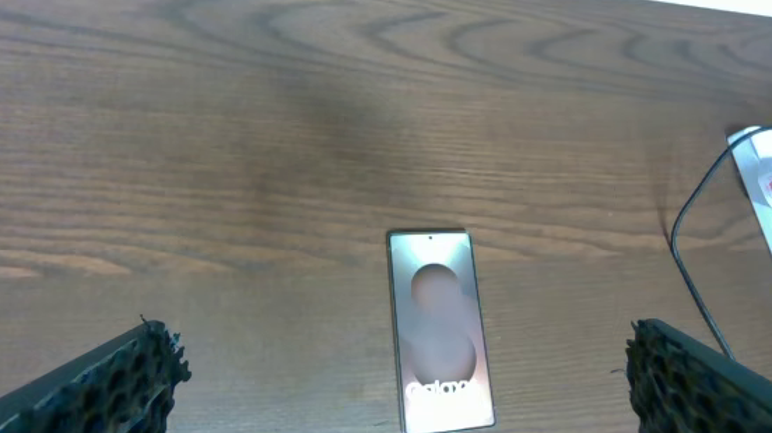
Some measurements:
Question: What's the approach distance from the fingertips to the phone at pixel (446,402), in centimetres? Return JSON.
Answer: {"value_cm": 17.7}

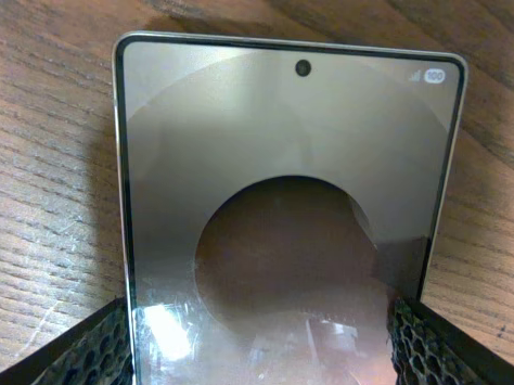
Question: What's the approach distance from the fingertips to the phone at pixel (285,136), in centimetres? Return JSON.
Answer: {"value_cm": 1.3}

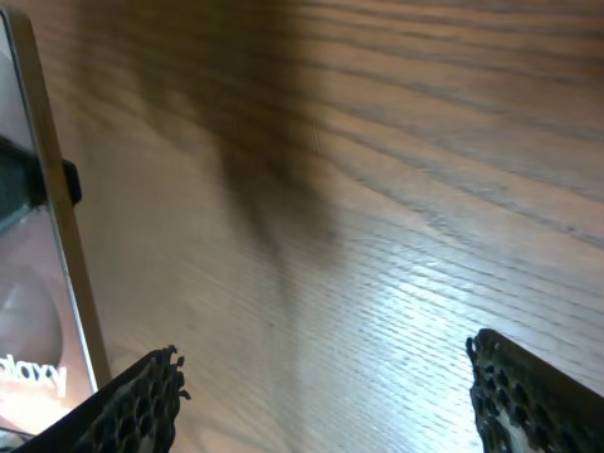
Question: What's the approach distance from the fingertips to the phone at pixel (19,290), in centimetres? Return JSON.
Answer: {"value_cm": 5.7}

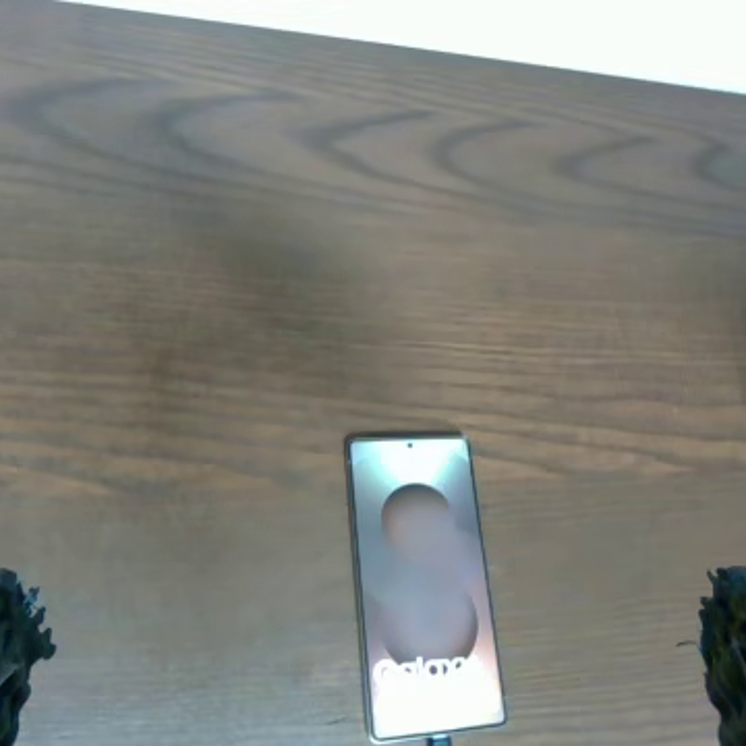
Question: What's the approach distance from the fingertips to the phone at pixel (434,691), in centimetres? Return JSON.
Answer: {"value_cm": 17.7}

